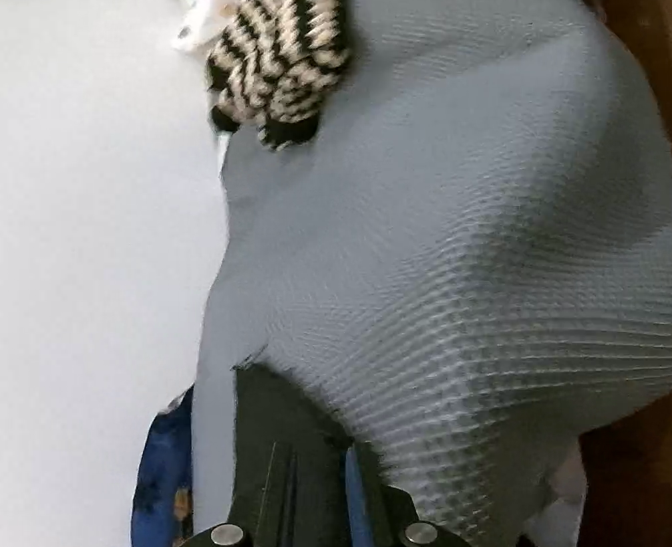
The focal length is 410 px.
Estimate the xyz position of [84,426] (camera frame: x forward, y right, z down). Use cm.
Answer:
(60.9, -46.1, 26.1)

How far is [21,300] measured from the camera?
57.6 cm

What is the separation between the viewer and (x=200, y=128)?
28.00 inches

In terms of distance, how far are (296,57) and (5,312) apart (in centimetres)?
64.6

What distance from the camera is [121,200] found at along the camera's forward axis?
0.66 metres

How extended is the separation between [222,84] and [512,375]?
0.52 meters

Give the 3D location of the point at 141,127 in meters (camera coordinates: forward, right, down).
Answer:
(0.669, -0.349, -0.285)

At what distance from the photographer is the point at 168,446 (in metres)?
0.60

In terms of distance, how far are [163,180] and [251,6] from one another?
1.182 feet

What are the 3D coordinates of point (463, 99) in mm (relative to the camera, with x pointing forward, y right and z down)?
(245, 83, -117)

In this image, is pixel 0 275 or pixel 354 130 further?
pixel 0 275

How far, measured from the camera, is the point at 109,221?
646 millimetres

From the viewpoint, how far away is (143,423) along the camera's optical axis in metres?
0.65

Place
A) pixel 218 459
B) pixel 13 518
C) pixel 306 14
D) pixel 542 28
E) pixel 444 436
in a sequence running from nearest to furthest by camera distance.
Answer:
pixel 444 436, pixel 542 28, pixel 306 14, pixel 218 459, pixel 13 518

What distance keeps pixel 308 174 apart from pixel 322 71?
0.12 meters

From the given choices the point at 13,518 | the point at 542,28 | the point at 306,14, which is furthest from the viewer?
the point at 13,518

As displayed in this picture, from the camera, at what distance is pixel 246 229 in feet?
2.00

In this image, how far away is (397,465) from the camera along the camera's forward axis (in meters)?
0.14

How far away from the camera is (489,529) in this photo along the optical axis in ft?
0.42

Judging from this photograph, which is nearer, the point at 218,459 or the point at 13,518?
the point at 218,459

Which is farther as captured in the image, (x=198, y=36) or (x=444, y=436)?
(x=198, y=36)

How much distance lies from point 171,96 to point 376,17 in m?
0.51

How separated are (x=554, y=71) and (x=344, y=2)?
23.7cm
